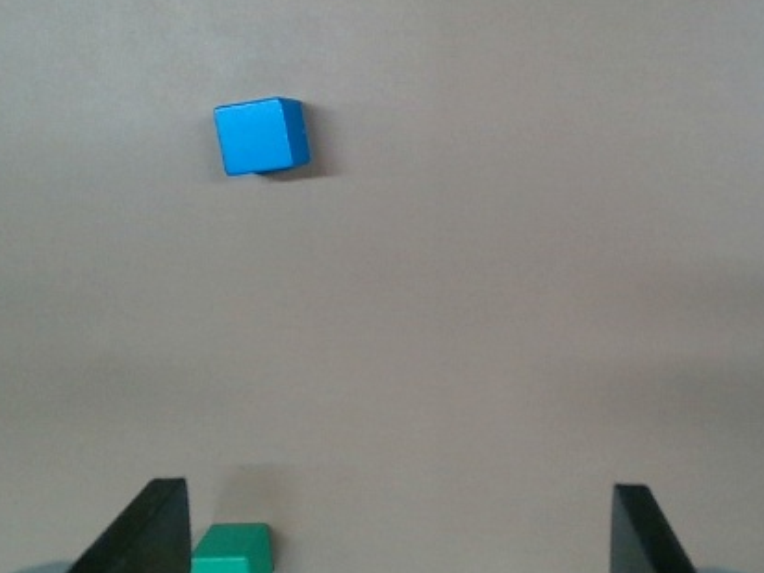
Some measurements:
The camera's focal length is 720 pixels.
On which side, left or right, of the fingers is the blue block located at (262, 134)? Tell me briefly.
left
How much more must the gripper move forward for its fingers to be level with the blue block located at (262, 134)? I need it in cm. Roughly is fine. Tell me briefly.
Estimated 35 cm.
How far above or below the gripper's pointing line is the blue block located at (262, 134) in the wrist camera image? I need it in cm. Roughly is fine. Tell me briefly.
Looks like 9 cm up.
